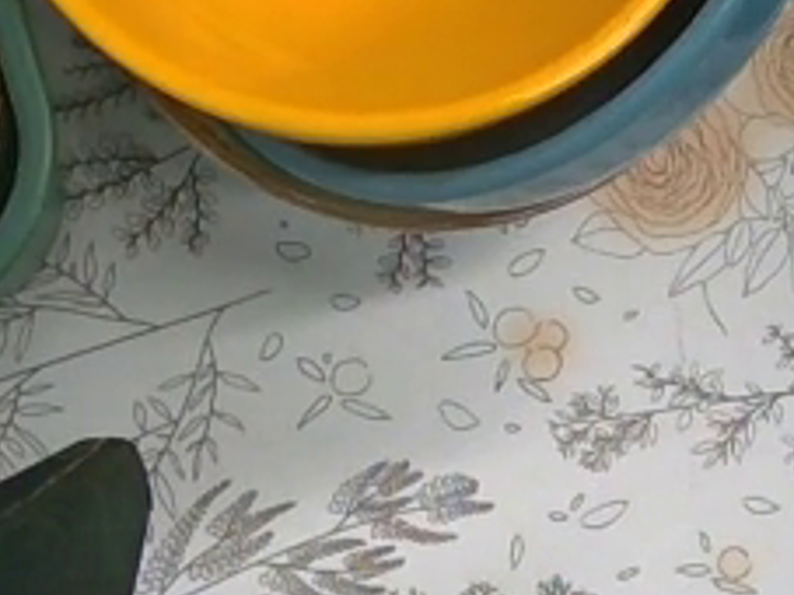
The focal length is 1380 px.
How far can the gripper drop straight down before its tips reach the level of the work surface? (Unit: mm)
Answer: 146
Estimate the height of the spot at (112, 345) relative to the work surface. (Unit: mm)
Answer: 0
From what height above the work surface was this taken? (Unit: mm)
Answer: 293
